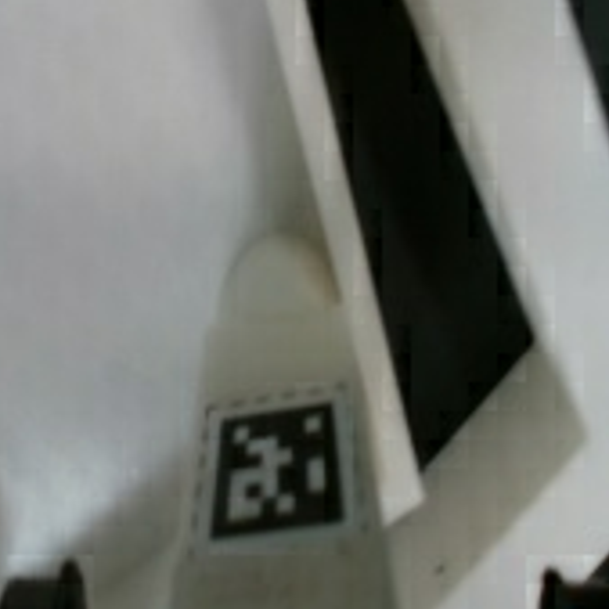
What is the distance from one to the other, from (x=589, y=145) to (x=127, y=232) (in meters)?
0.10

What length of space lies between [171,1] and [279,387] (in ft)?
0.19

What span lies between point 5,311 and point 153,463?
4.4 cm

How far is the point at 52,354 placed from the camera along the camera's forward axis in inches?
5.76

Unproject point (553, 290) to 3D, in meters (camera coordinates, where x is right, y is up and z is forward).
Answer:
(0.053, 0.002, 0.125)

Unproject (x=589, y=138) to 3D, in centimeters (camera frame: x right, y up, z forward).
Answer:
(5.7, 1.9, 11.8)

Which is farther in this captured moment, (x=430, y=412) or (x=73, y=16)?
(x=430, y=412)

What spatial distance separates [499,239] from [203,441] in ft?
0.28

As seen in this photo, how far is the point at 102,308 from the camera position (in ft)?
0.47

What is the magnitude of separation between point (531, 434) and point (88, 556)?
0.12m

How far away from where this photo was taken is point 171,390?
0.15m

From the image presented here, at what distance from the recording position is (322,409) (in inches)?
3.92

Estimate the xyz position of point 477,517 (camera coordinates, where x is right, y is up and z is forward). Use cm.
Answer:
(4.4, -3.0, 14.7)

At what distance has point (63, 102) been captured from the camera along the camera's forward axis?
0.13 m

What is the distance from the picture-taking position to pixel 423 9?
11.7cm

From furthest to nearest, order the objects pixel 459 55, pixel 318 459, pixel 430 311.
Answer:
pixel 430 311, pixel 459 55, pixel 318 459

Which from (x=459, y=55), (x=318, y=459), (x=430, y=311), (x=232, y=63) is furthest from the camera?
(x=430, y=311)

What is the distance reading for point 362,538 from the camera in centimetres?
8.0

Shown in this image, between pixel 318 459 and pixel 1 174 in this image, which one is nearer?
pixel 318 459

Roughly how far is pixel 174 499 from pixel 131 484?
1.2cm

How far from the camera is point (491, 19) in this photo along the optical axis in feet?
0.36

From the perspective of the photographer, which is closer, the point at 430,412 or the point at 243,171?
the point at 243,171

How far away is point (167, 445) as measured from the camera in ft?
0.51
